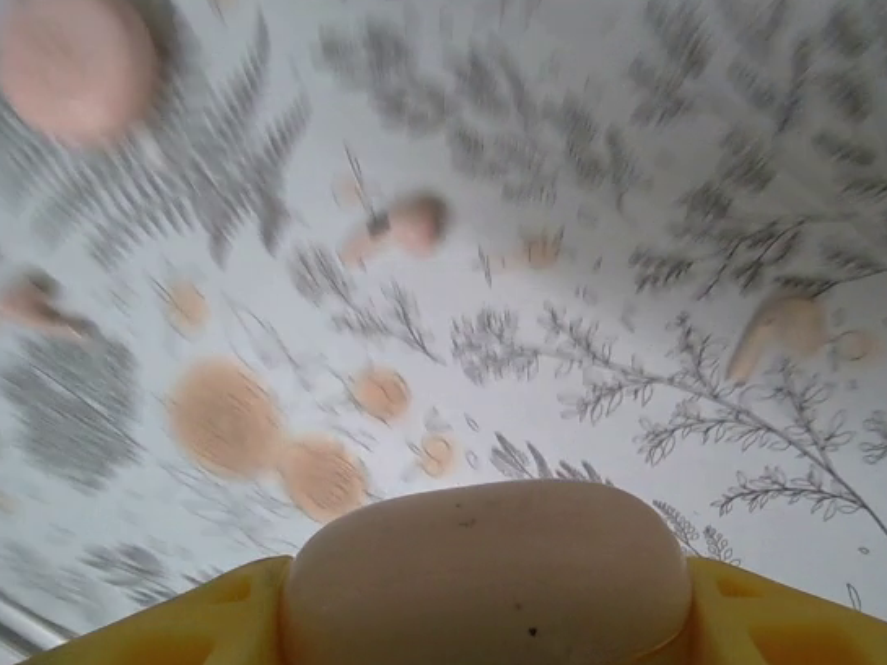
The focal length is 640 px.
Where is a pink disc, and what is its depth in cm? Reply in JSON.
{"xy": [74, 59], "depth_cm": 18.7}
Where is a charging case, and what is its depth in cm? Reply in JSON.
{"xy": [480, 573], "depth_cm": 7.5}
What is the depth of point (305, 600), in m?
0.076
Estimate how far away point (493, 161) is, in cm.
19.3
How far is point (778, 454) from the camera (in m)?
0.195
